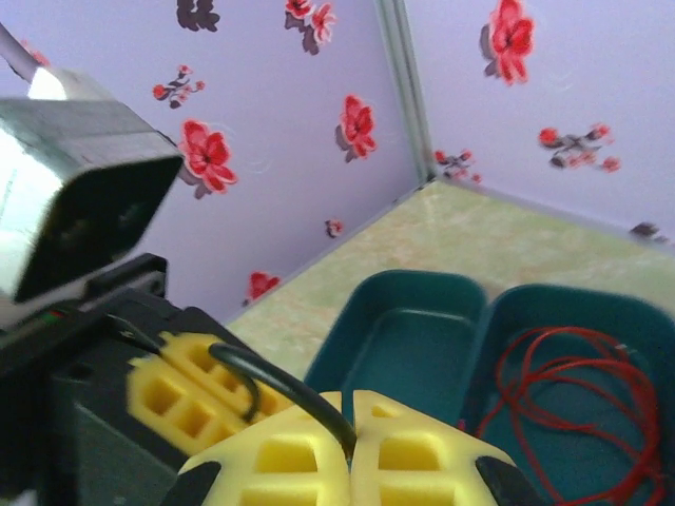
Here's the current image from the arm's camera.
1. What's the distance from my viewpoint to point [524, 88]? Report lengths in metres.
The depth is 0.575m.
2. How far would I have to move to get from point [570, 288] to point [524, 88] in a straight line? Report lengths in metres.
Straight line: 0.314m.
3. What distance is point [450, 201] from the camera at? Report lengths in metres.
I'd say 0.721m.
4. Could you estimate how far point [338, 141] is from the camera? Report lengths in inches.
It's roughly 28.6in from the lens.
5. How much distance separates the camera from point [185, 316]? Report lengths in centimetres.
The camera is 14.3cm from point [185, 316].
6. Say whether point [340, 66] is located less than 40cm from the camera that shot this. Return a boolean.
False
